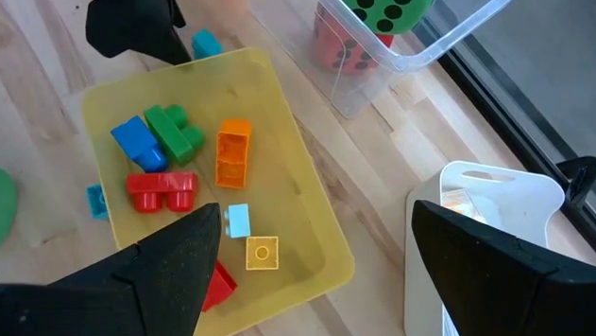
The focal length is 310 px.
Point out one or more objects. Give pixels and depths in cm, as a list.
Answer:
- red block [162,190]: 30.2 cm
- blue block [137,143]: 30.8 cm
- orange block [232,151]: 32.4 cm
- green block [175,132]: 32.0 cm

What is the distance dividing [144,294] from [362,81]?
0.972 feet

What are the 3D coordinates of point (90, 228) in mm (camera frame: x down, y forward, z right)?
(62, 311, -213)

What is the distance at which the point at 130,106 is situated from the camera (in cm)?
35.3

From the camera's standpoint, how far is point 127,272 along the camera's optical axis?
61 mm

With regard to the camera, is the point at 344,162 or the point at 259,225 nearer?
the point at 259,225

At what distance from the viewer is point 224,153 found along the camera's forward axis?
0.322 meters

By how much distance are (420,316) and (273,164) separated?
0.718 ft

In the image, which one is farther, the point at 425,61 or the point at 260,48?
the point at 260,48

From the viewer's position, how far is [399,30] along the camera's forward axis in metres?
0.315

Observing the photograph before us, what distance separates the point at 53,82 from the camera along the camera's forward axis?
347 millimetres

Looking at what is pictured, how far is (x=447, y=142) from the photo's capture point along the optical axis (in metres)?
0.406

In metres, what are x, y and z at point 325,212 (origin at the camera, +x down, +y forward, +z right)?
(0.051, 0.354, 0.031)

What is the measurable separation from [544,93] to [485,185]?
1.642 m

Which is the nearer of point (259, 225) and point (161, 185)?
point (161, 185)

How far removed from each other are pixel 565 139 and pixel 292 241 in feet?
5.810

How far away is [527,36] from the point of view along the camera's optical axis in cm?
165.3

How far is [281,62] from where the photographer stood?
402 millimetres
